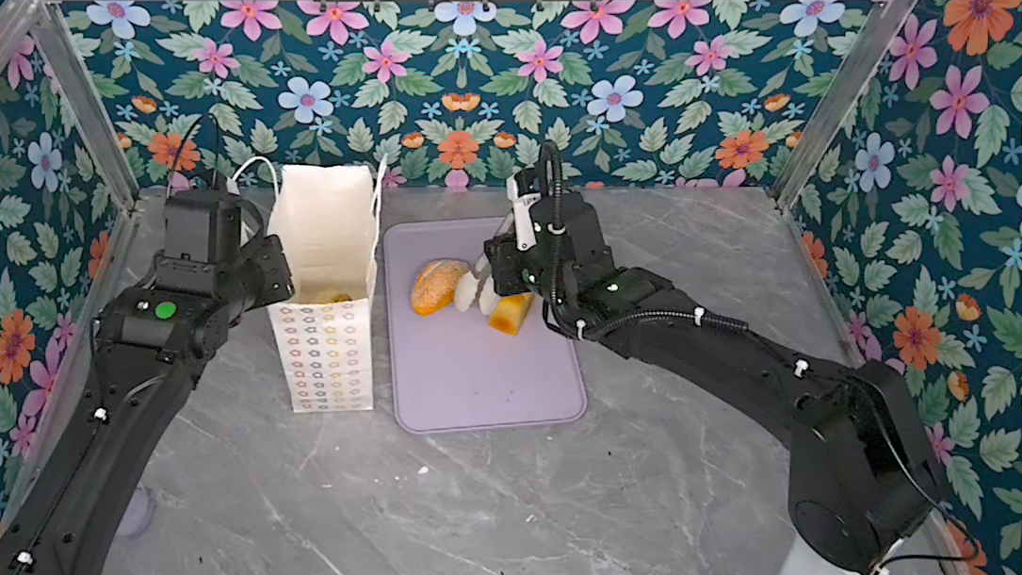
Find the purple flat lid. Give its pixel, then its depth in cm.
(140, 513), 86.2 cm
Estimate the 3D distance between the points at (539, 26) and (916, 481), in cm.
74.5
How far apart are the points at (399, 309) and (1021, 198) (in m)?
0.792
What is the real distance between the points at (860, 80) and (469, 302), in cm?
69.1
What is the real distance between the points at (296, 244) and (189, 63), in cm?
33.8
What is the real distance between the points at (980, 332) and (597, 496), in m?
0.517
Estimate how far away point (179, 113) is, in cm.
114.5
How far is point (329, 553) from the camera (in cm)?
85.4
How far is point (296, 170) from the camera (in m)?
0.884
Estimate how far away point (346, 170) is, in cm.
88.3
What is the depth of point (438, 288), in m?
1.035
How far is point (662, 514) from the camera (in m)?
0.880
